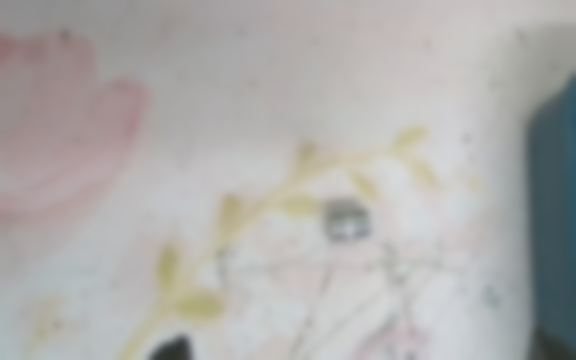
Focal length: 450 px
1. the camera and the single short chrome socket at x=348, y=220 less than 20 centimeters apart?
No
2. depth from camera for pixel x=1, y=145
29 centimeters
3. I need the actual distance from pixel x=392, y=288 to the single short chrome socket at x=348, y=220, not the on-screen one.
5 centimeters
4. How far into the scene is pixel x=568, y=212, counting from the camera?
24 centimeters
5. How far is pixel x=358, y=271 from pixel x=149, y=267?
12 centimeters
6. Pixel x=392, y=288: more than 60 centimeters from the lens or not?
No
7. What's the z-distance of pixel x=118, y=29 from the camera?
31 centimeters
